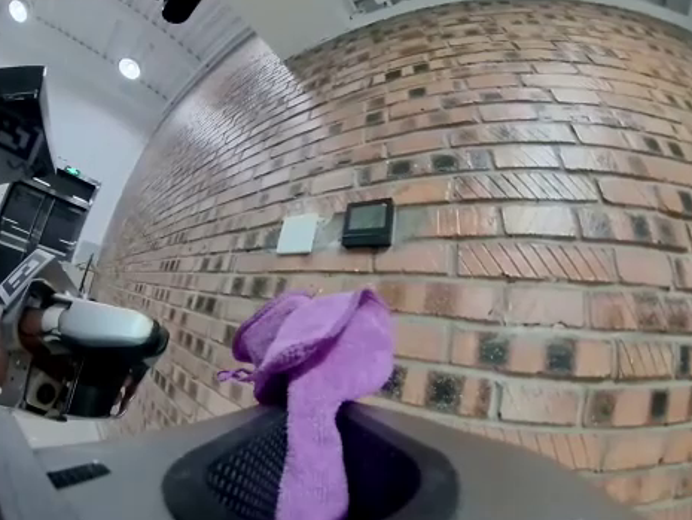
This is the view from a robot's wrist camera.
Operator: Give me the width of the dark control panel, please.
A) 8.5 centimeters B) 4.5 centimeters
Robot: A) 8.5 centimeters
Operator: closest to cam between the dark control panel and the white blank plate?
A) the white blank plate B) the dark control panel
Robot: B) the dark control panel
